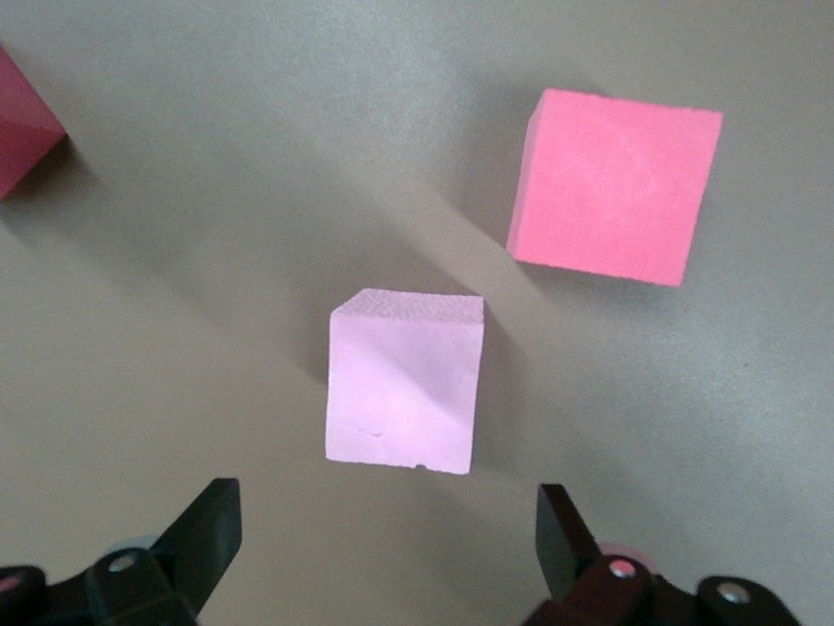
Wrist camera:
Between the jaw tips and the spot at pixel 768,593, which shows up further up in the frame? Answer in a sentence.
The jaw tips are further up in the frame.
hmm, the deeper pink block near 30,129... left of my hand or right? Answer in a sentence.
Horizontally, the deeper pink block near 30,129 is offset from the gripper to the left.
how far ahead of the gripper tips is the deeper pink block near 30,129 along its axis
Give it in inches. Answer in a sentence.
Along where the gripper points, the separation between its tips and the deeper pink block near 30,129 is 3.5 in.
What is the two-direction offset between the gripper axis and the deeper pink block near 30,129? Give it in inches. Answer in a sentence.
The in-plane displacement from the gripper axis to the deeper pink block near 30,129 amounts to 6.9 in to the left and 5.7 in up.
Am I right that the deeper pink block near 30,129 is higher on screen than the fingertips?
Yes.
